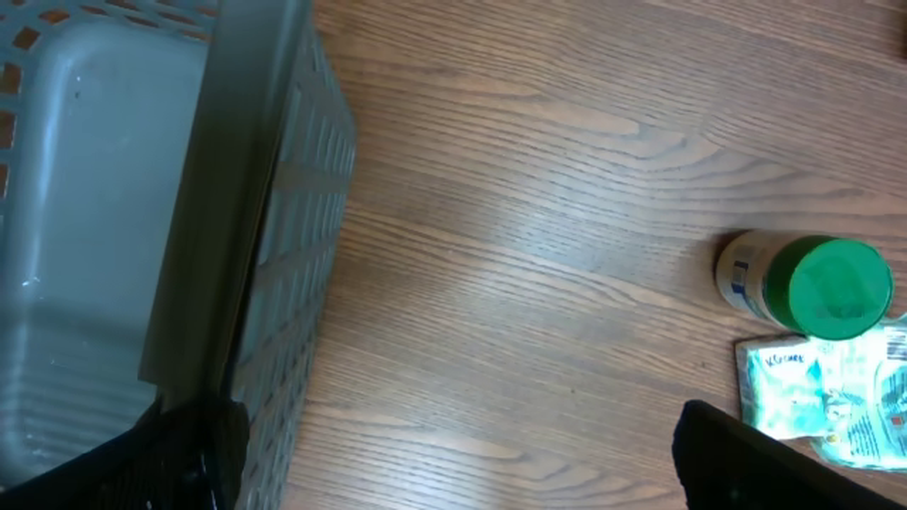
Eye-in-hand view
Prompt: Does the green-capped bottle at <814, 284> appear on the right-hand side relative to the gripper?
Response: yes

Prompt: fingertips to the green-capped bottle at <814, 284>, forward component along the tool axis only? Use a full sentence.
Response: In the pointing direction, the distance still to close between the jaws and the green-capped bottle at <814, 284> is 17.8 cm.

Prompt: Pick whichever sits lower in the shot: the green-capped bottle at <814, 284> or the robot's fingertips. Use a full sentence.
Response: The robot's fingertips are lower in the shot.

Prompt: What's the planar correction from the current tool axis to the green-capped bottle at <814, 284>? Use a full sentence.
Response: The in-plane displacement from the gripper axis to the green-capped bottle at <814, 284> amounts to 22.5 cm right and 6.9 cm down.

